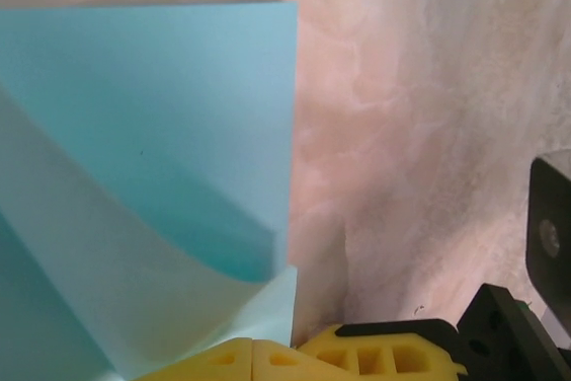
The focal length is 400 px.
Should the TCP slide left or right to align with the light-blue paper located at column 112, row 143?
left
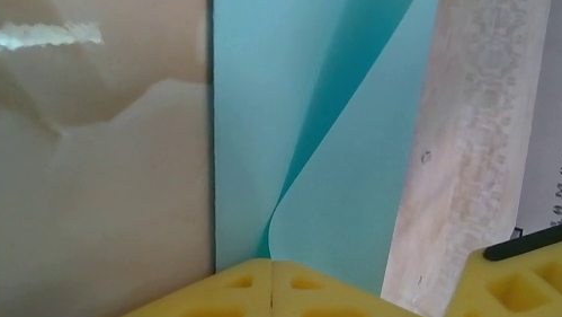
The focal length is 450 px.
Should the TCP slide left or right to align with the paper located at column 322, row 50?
right
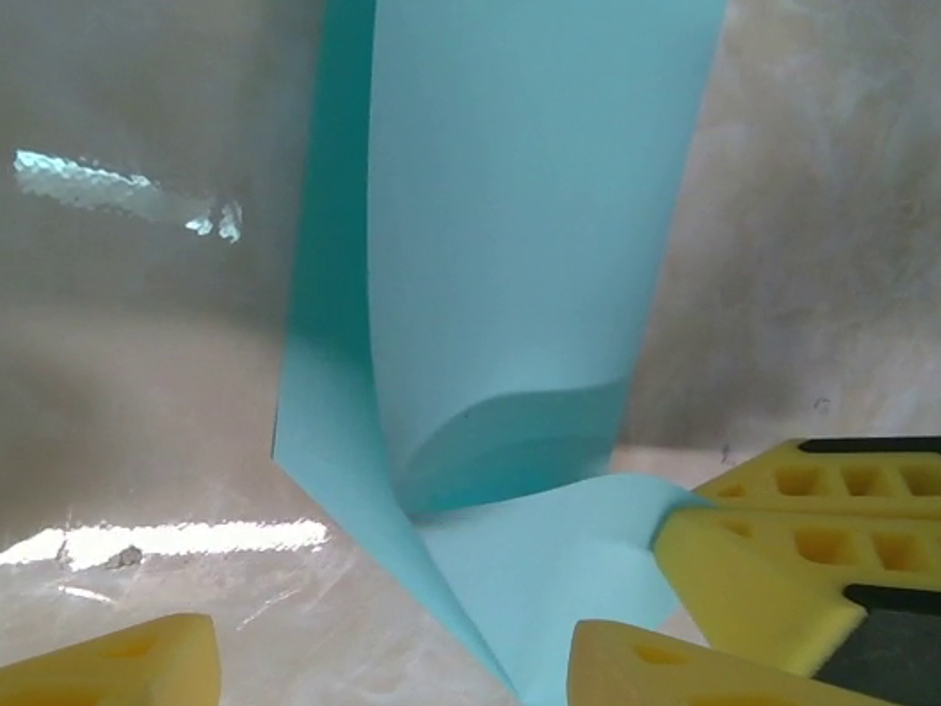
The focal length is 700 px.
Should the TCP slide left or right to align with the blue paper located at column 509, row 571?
right
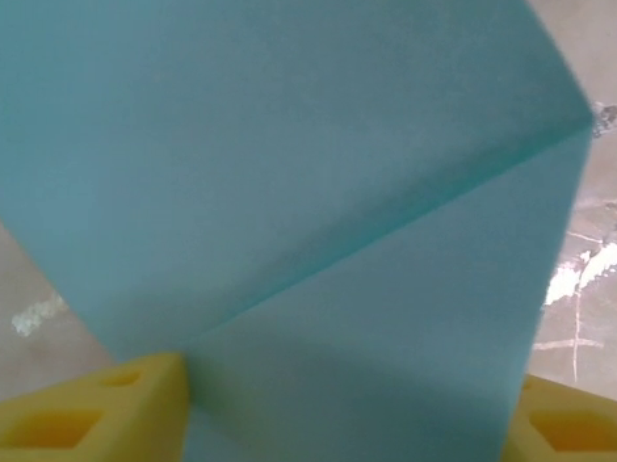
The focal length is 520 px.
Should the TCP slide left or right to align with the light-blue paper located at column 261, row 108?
left
